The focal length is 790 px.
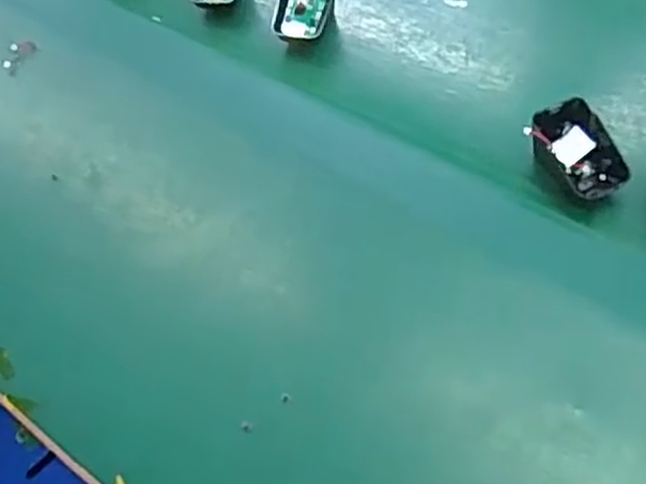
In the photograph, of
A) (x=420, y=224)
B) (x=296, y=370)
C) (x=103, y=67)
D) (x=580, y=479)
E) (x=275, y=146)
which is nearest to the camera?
(x=580, y=479)

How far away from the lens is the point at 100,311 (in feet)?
1.692

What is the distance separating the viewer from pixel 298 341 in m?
0.486

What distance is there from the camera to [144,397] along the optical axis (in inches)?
18.69

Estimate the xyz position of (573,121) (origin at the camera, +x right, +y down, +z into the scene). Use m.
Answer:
(0.170, -0.082, 0.524)

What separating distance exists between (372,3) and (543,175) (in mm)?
244

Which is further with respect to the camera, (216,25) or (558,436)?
(216,25)

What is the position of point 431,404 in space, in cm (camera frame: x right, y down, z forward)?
(6.3, 9.2, 45.8)

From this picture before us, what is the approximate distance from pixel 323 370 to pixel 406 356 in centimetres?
5.0

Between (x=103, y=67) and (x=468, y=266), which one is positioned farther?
(x=103, y=67)

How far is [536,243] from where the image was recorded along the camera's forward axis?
50.8 centimetres

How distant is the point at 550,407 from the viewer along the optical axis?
17.46 inches

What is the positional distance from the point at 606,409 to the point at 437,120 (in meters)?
0.243

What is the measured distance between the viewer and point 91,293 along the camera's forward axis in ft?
1.721

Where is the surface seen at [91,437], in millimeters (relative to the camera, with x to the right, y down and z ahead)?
(-130, 110, 464)

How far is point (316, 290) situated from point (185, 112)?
203mm

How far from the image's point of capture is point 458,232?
0.521 metres

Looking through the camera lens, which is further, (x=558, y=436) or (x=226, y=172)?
(x=226, y=172)

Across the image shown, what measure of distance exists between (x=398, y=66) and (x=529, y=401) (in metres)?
0.296

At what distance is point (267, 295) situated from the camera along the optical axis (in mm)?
506

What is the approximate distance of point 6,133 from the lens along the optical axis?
2.008 ft

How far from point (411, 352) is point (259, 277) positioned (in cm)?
11.0

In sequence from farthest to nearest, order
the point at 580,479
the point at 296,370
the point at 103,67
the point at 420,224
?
the point at 103,67 → the point at 420,224 → the point at 296,370 → the point at 580,479
